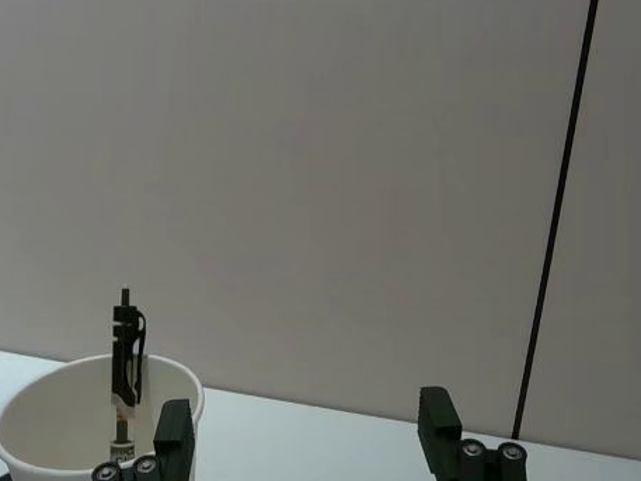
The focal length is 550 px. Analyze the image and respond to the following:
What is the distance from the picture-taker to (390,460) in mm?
378

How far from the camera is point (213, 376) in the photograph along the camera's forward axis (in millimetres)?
441

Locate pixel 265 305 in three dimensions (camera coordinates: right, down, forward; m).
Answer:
(-0.041, 0.048, 0.408)

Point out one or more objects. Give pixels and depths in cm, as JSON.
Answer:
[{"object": "cup", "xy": [80, 474], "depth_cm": 20.3}]

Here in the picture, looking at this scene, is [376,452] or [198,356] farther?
[198,356]

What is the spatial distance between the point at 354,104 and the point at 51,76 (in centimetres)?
22.2

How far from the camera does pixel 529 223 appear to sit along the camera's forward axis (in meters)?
0.345

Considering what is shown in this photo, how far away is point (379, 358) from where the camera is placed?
401mm

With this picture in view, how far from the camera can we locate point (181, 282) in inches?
16.52

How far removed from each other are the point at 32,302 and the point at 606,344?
1.454 feet

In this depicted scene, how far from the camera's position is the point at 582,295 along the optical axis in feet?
1.155

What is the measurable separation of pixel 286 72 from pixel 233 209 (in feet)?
0.334

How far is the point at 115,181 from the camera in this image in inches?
15.95

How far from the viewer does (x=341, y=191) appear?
366mm

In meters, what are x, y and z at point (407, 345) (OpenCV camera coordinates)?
(0.061, 0.074, 0.392)

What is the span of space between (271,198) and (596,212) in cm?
20.3

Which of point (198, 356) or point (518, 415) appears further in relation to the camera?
point (198, 356)

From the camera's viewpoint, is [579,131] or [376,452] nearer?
[579,131]
